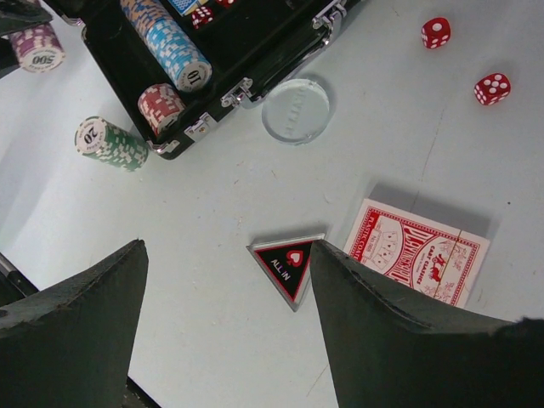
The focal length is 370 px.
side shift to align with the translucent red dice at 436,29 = 17.1 centimetres right.
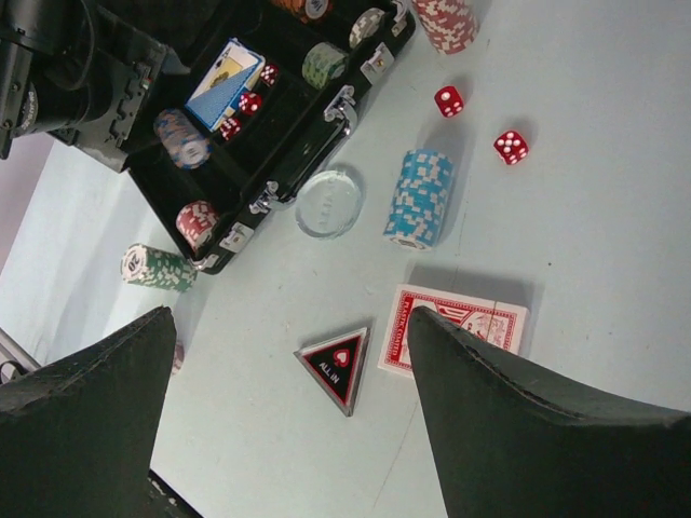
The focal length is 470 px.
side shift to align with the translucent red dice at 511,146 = 15.7 centimetres right.
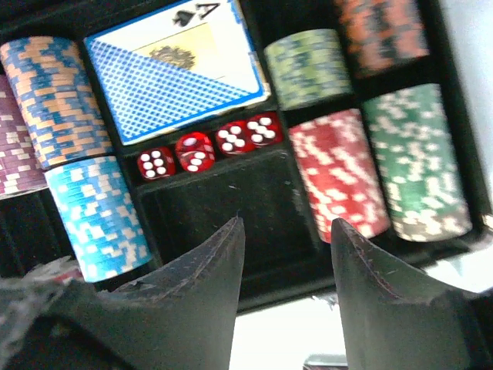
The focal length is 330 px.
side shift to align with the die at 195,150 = 5.3 centimetres left.
